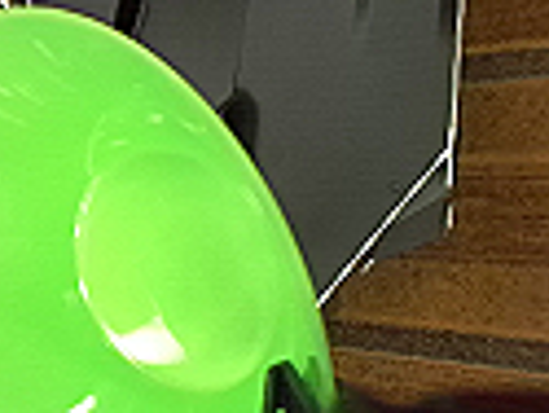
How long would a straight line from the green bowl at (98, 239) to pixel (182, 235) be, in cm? 4.1 cm
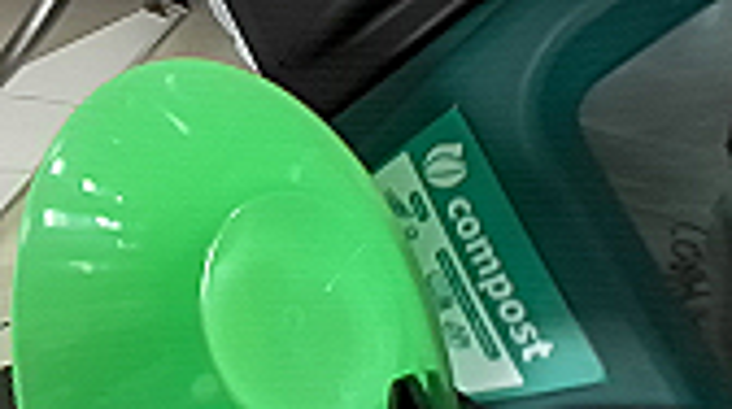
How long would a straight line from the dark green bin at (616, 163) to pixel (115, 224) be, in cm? 19.4 cm
